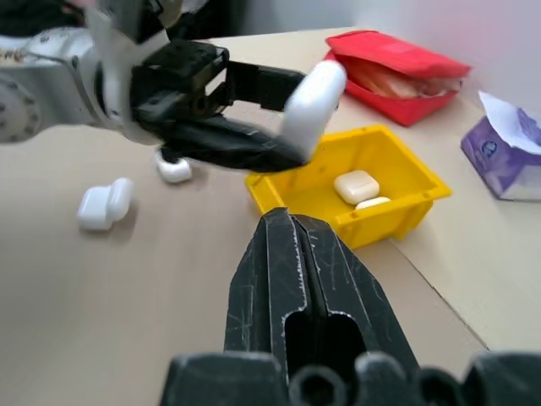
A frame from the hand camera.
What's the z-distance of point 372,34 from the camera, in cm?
About 67.7 cm.
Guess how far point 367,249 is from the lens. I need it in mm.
About 366 mm.
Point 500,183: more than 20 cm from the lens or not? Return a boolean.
True
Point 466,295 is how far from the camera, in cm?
About 34.8 cm.
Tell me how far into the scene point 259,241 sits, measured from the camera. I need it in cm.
About 7.3 cm.
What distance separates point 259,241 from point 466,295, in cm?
About 35.9 cm.
